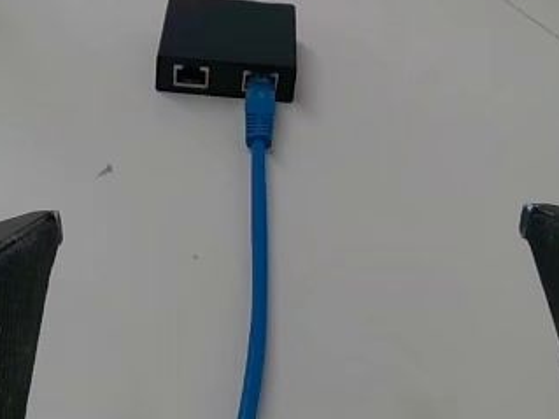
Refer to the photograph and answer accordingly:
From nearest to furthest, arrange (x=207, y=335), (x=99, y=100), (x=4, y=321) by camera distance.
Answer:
(x=4, y=321) < (x=207, y=335) < (x=99, y=100)

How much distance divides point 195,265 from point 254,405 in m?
0.051

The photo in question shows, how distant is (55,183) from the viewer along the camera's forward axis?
23.3cm

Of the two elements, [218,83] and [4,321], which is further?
[218,83]

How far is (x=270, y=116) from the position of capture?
10.08 inches

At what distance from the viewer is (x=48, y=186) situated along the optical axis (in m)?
0.232

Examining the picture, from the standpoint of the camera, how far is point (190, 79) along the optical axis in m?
0.265

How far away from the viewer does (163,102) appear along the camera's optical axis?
0.871 ft

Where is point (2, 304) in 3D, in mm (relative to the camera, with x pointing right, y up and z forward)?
(-31, -11, 77)

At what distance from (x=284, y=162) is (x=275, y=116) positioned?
25 mm

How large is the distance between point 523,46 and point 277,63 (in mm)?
135

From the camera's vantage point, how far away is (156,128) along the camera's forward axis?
0.257 metres

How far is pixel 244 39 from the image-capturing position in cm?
26.9

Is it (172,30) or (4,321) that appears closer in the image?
(4,321)

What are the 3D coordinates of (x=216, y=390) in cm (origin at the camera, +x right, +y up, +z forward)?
(-1.8, -4.9, 19.3)

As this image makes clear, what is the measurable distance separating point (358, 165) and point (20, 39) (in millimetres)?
148

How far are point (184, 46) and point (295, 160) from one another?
2.40 inches

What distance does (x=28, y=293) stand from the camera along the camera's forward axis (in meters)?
0.088

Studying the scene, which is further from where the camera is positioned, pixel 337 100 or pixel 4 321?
pixel 337 100

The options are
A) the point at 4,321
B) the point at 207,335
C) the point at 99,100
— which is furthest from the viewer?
the point at 99,100

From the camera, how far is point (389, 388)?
20.1 centimetres

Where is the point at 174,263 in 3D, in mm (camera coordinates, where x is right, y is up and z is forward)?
(-33, -17, 219)

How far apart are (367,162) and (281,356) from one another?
9.0 cm
